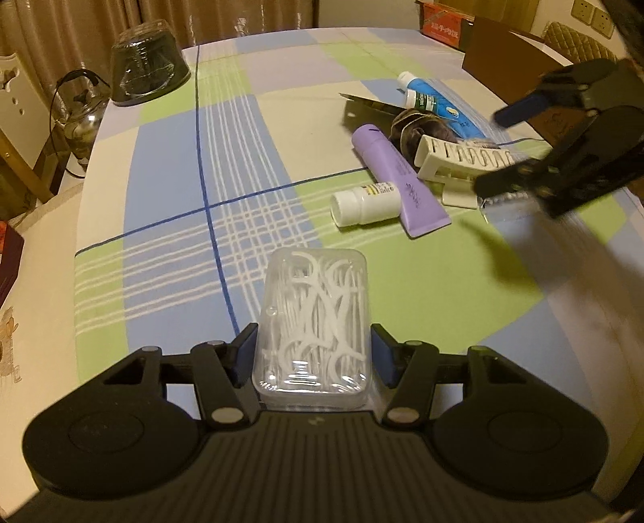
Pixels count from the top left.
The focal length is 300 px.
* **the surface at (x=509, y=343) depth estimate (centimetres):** 16.4
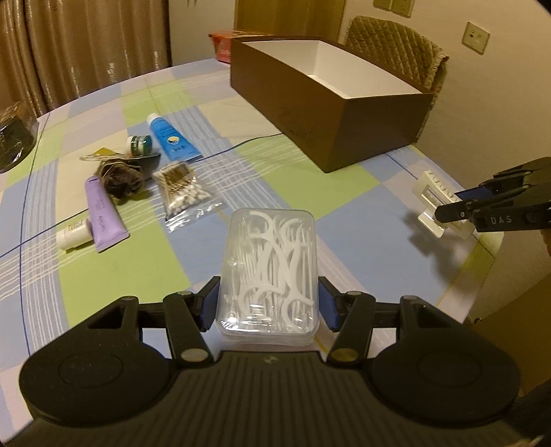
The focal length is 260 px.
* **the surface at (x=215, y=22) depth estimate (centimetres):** 70.4
